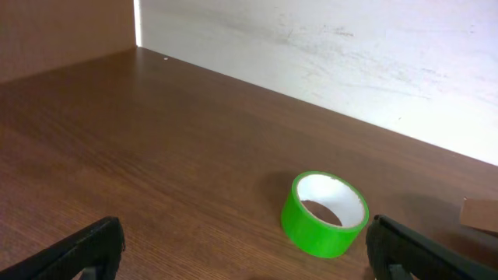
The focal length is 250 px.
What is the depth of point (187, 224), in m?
0.28
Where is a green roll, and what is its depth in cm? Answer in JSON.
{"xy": [322, 238], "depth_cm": 26.2}
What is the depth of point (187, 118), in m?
0.46
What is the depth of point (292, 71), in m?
0.60
